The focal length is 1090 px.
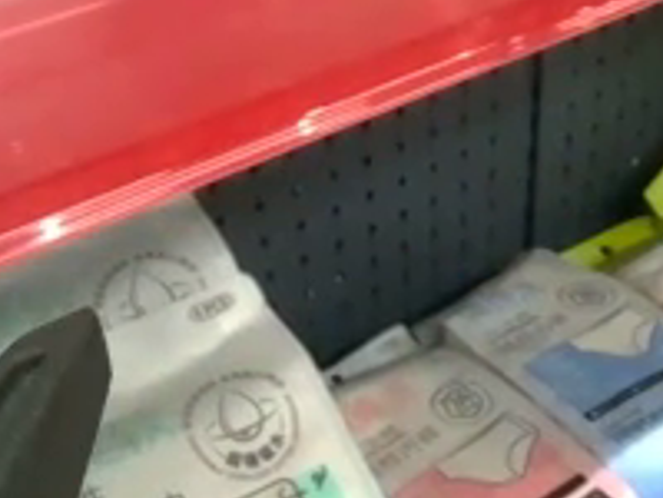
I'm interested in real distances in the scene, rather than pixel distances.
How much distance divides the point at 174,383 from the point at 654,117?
0.435m

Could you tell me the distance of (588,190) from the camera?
0.772m

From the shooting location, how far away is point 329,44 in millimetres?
201

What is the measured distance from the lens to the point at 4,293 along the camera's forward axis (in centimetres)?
52.1

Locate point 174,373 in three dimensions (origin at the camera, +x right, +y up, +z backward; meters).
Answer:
(-0.074, -0.061, -0.522)

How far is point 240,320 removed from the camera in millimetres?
553

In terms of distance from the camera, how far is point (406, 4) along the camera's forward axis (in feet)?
0.682

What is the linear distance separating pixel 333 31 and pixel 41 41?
51 mm

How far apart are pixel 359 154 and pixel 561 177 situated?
176 mm

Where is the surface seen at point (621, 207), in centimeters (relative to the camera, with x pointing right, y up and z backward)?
(21.9, 3.0, -79.8)

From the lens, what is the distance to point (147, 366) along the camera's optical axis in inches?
20.60

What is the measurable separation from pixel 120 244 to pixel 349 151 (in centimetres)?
15.8

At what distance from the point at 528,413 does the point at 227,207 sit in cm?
20.5

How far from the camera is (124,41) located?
0.604ft

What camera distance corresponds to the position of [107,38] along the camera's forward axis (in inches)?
7.20

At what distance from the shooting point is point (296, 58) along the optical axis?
19.9 cm

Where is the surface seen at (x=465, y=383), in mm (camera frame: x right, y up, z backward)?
(81, -80, -630)
